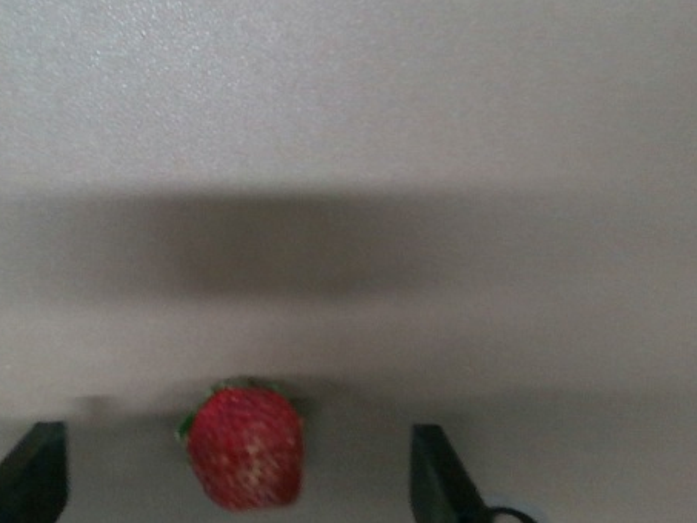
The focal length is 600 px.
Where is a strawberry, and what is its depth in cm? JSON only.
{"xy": [243, 448], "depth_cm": 15.2}
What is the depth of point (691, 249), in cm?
16.9
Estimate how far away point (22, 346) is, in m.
0.160
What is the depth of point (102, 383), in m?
0.163
